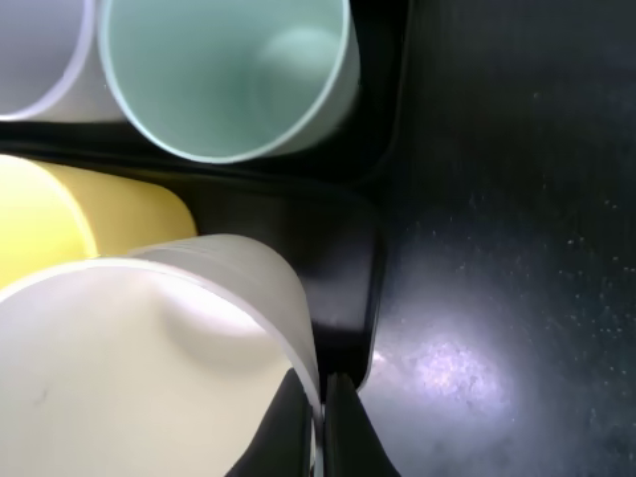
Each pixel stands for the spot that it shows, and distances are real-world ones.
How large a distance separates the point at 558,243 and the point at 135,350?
0.18 metres

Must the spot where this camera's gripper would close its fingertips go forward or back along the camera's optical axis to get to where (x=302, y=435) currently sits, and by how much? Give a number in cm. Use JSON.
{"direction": "back", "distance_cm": 2.5}

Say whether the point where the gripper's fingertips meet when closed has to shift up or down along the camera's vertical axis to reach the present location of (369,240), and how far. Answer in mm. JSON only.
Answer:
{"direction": "up", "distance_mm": 35}

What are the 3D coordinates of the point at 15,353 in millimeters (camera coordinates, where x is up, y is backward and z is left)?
(-28, -105, 74)

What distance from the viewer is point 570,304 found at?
0.19 m

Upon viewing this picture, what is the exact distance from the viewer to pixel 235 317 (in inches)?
6.29

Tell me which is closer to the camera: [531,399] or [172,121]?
[172,121]

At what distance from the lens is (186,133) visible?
0.14 metres

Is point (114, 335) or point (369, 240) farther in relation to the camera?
point (369, 240)

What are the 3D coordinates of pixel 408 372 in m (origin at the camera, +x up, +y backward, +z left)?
(-0.066, -0.211, -0.044)

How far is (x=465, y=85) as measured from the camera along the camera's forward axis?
0.624 feet

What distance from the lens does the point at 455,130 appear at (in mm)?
194

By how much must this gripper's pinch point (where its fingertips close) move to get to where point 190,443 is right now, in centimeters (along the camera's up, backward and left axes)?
(-3.0, -3.9, 4.1)

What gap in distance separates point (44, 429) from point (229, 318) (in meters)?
0.07

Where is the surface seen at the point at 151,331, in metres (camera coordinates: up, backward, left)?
(-0.033, -0.151, 0.058)

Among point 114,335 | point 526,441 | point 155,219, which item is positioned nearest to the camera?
point 114,335

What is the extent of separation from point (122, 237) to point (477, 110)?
155mm

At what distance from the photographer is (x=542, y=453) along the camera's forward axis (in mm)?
201

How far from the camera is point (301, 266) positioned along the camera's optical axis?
0.708 ft

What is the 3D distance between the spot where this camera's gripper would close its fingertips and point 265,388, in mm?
57

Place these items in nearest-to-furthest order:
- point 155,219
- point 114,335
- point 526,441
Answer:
point 114,335 < point 155,219 < point 526,441

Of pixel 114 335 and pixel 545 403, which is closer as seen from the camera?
pixel 114 335

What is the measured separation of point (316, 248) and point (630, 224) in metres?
0.14

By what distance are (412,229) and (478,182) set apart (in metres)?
0.04

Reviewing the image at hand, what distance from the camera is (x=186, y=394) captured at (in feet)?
0.49

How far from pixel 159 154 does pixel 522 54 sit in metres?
0.17

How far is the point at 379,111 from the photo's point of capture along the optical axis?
20.0 cm
